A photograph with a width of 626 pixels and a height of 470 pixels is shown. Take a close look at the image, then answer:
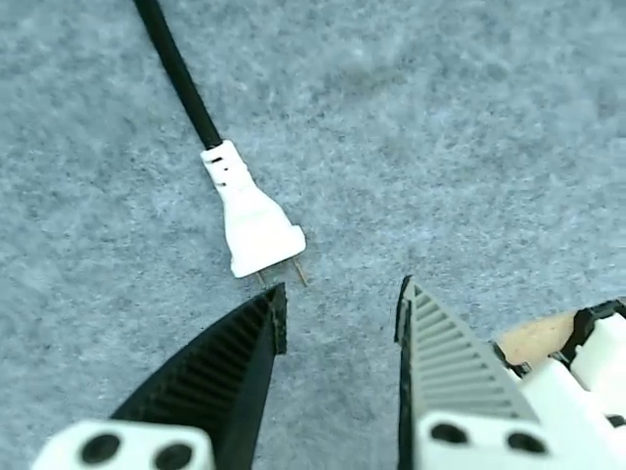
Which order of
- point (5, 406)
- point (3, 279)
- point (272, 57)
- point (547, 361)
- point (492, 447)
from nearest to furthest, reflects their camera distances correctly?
1. point (492, 447)
2. point (272, 57)
3. point (3, 279)
4. point (5, 406)
5. point (547, 361)

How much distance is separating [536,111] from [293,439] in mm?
160

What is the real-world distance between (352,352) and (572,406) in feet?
0.289

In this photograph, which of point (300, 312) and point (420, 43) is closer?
point (420, 43)

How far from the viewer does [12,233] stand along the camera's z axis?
13.2cm

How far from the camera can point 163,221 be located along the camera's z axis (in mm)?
137

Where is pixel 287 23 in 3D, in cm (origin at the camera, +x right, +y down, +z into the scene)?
(-0.7, -5.4, 11.4)

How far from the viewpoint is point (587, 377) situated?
18.4 centimetres

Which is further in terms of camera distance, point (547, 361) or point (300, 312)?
point (547, 361)

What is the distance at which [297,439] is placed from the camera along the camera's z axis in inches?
7.68

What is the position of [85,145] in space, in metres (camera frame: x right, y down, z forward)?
(-0.063, -0.025, 0.122)

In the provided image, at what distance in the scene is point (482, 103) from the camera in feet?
0.433

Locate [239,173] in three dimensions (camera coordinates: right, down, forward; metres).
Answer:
(-0.022, -0.018, 0.130)

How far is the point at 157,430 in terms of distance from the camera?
0.074 meters

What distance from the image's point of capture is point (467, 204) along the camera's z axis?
0.149 metres

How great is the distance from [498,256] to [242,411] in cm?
11.3

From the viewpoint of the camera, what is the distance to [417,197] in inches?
5.71

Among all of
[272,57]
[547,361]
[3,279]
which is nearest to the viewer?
[272,57]

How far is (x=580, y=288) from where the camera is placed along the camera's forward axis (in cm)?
17.4

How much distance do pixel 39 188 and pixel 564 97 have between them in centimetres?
15.7

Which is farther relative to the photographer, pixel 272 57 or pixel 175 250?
pixel 175 250

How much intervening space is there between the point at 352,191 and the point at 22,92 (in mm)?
94

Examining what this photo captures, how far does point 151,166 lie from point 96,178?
0.052 ft
